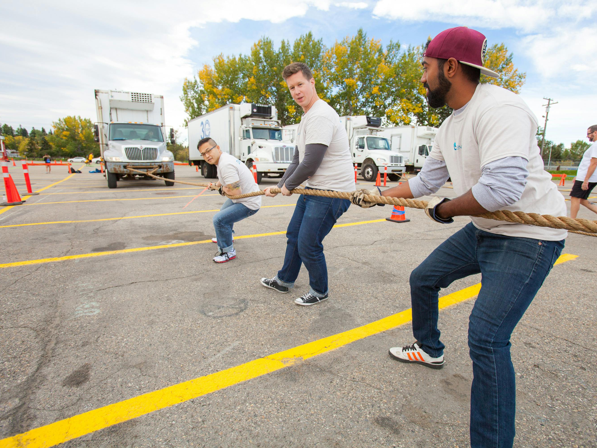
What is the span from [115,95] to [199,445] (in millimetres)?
14497

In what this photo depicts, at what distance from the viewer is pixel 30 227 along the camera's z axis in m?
6.14

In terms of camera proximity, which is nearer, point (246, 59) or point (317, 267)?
point (317, 267)

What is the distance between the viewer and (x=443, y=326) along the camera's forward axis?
8.94 ft

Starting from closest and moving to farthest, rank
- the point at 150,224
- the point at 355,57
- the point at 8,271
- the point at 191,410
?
the point at 191,410, the point at 8,271, the point at 150,224, the point at 355,57

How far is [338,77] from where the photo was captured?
107 feet

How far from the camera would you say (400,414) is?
1826mm

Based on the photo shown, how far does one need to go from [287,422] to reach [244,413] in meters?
0.25

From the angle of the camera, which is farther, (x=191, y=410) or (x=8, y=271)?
(x=8, y=271)

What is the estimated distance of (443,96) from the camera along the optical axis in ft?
5.32

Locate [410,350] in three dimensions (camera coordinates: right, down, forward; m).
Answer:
(0.77, 0.87, 2.27)

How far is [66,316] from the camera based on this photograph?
292 cm

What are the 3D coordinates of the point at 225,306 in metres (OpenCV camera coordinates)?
(-0.67, 0.77, 3.11)

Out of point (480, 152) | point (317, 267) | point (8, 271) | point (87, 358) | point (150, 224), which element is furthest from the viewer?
point (150, 224)

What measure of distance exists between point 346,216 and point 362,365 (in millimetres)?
5264

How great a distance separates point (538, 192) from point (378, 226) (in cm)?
497

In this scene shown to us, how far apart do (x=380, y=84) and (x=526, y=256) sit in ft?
113

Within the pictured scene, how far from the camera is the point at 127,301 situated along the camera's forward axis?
10.5 ft

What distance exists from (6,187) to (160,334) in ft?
28.4

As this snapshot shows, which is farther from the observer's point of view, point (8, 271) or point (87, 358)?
point (8, 271)

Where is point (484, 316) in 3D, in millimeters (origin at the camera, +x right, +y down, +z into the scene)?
(815, 402, 1426)

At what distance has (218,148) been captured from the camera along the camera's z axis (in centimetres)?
451

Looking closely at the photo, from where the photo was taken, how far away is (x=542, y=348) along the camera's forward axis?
7.86 ft
